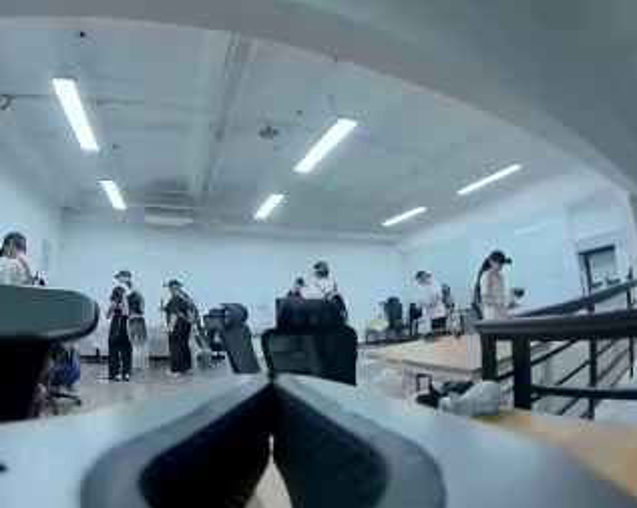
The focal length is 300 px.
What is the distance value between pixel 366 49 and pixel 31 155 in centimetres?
480.8

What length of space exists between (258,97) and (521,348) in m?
3.673

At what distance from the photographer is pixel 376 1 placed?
1.096m

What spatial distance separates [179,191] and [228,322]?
14.285ft

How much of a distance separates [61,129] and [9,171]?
0.983 meters

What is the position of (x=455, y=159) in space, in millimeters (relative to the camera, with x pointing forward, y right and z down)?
(5299, 2595, -1717)

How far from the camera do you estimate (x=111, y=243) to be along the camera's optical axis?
4.815 m

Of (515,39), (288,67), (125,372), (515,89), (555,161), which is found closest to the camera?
(515,89)

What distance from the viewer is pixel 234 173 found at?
5087mm

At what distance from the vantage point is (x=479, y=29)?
1512mm

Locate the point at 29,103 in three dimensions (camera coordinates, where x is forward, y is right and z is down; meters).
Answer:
(2.304, -3.377, -1.725)

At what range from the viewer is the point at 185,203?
17.524ft

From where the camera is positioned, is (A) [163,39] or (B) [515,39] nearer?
(B) [515,39]

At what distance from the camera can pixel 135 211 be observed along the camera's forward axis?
506.6 cm

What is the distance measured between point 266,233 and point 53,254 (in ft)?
13.402

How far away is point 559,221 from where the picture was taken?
4.669m

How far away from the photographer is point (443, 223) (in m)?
6.234

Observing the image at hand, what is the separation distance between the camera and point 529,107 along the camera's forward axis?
162.3cm

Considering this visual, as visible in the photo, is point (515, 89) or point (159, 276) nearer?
point (515, 89)

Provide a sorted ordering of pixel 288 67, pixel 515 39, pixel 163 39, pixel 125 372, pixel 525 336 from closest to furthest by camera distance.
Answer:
pixel 525 336
pixel 515 39
pixel 163 39
pixel 288 67
pixel 125 372

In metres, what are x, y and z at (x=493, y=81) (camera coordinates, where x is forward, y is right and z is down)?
(1.406, 0.992, -0.920)

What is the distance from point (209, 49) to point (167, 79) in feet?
2.182

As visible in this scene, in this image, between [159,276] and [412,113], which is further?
[159,276]
